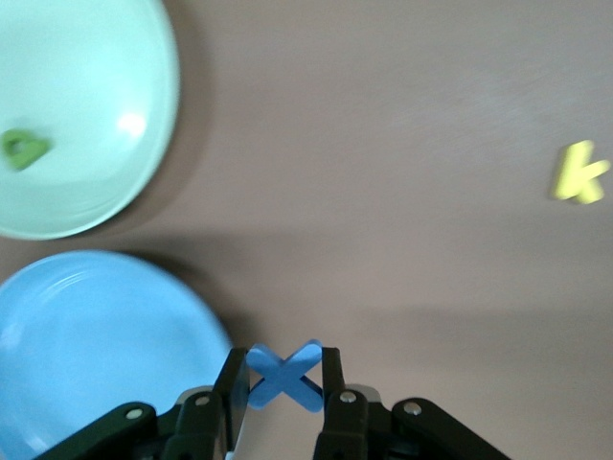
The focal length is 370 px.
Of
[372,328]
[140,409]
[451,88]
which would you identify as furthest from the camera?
[372,328]

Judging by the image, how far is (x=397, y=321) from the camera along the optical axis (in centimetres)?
25.0

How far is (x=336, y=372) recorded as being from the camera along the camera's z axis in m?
0.135

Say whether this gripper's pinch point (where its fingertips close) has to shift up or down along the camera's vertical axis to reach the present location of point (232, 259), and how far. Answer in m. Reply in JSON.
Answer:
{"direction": "up", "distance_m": 0.041}

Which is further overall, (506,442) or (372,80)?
(506,442)

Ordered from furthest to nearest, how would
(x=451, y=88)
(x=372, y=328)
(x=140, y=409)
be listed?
1. (x=372, y=328)
2. (x=451, y=88)
3. (x=140, y=409)

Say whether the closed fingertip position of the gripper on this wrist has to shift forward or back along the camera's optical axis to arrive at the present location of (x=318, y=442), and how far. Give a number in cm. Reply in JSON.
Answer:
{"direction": "back", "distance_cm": 7.5}

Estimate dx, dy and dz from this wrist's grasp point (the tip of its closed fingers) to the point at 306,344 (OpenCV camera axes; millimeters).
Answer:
(10, -15, -16)

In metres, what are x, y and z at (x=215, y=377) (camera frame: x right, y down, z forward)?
(-0.064, 0.100, 0.254)

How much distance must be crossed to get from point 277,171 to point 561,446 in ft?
0.877

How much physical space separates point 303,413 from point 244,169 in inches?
7.02

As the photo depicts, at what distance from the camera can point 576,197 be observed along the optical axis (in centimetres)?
22.8

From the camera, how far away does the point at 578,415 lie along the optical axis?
246mm

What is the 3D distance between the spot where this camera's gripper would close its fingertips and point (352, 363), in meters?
0.107

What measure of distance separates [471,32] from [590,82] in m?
0.077

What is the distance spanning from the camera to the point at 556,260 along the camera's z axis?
0.769ft

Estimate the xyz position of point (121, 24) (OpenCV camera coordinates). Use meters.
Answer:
(-0.121, -0.134, 0.238)

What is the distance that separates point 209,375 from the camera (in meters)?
0.256

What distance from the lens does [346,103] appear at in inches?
9.29

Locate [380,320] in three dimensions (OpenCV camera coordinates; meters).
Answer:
(0.049, 0.060, 0.251)

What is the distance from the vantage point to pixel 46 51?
0.824 ft

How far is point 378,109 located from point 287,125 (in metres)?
0.059

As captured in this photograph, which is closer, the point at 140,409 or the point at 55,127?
the point at 140,409

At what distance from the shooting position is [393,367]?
255mm

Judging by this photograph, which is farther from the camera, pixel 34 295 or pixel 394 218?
pixel 34 295

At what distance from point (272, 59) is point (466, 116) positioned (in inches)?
5.04

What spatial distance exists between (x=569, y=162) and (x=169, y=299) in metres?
0.270
